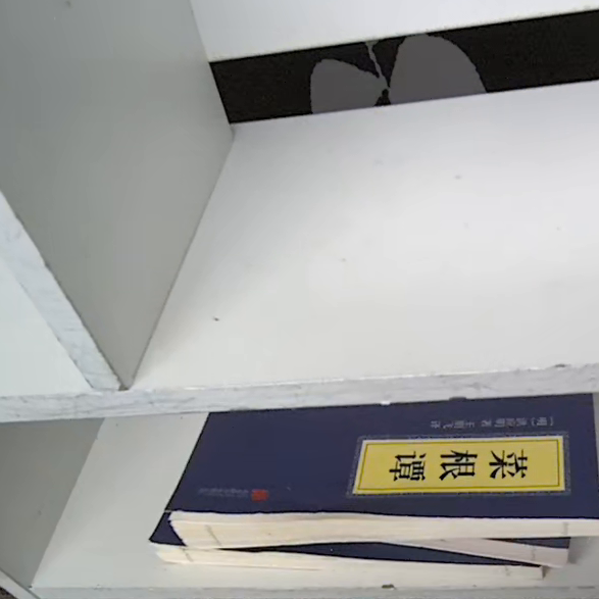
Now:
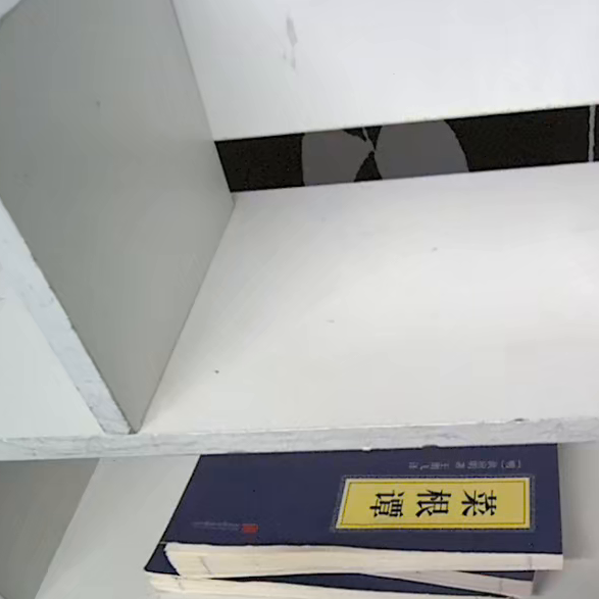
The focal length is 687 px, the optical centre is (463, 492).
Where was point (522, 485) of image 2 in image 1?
[556, 443]
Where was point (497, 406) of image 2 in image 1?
[532, 354]
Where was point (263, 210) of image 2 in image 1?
[266, 141]
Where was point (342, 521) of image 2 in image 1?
[359, 486]
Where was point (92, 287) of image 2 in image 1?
[67, 221]
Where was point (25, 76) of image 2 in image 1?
out of view
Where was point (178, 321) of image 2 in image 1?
[172, 266]
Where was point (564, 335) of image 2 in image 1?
out of view
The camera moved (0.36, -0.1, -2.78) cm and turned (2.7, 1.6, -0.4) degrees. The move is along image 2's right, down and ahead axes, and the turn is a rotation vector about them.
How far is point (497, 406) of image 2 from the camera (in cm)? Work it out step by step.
Same point in image 1: (532, 354)
Lens distortion: small, but non-square pixels can throw off triangulation
Depth ~ 23.0 cm
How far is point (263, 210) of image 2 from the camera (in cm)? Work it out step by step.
Same point in image 1: (266, 141)
Lens distortion: small, but non-square pixels can throw off triangulation
Depth ~ 31.8 cm
